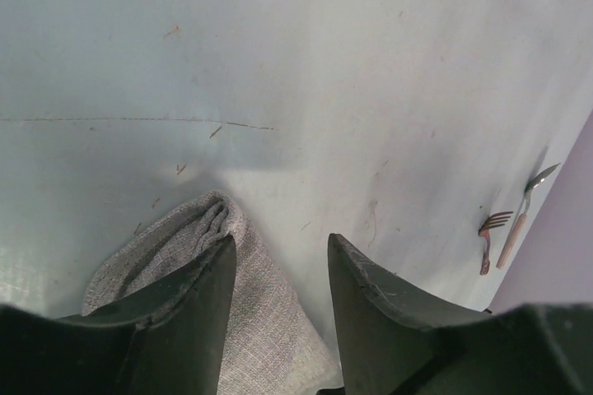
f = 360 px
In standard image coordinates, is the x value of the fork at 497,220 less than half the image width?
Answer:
no
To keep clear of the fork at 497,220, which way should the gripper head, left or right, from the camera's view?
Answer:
left
